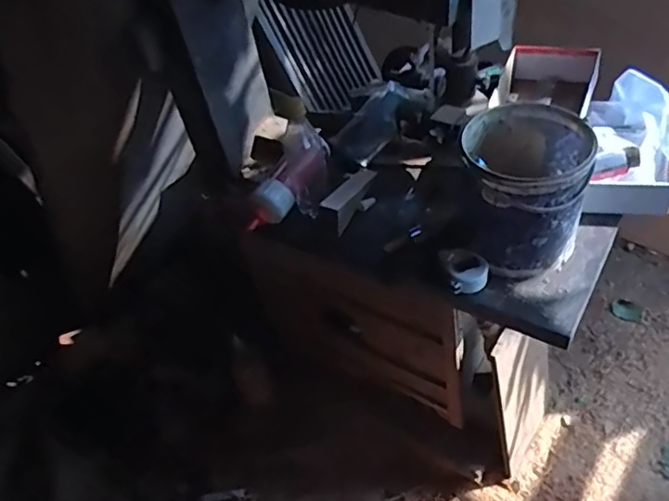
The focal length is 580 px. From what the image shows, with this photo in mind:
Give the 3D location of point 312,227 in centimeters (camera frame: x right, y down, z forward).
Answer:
(-3.7, -4.0, 103.1)

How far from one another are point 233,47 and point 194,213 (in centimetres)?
72.2

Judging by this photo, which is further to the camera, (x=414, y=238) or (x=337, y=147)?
(x=337, y=147)

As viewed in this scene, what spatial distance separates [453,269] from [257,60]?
0.734m

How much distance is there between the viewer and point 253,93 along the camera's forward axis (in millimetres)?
1350

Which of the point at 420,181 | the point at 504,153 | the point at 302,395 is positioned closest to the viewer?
the point at 504,153

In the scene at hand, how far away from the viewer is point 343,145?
42.76 inches

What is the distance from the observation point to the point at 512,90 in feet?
3.608

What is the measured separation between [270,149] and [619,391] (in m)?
1.212

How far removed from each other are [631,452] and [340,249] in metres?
1.107

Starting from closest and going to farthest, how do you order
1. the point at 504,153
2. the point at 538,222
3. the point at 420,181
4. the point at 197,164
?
1. the point at 538,222
2. the point at 504,153
3. the point at 420,181
4. the point at 197,164

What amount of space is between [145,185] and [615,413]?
148.1 cm

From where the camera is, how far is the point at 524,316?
789 millimetres

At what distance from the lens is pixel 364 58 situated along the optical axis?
203.3 centimetres

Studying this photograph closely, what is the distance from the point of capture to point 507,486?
1.474 metres

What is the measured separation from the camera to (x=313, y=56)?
192.9 cm

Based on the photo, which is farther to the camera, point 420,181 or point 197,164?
point 197,164

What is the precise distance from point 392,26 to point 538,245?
1446 millimetres

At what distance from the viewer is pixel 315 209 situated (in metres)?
1.033

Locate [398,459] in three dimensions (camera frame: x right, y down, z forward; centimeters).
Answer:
(17.2, 55.6, 150.8)

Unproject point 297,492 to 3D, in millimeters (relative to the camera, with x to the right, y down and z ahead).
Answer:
(-97, 647, 1533)

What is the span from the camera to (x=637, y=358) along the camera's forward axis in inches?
67.08

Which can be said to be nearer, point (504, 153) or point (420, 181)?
point (504, 153)
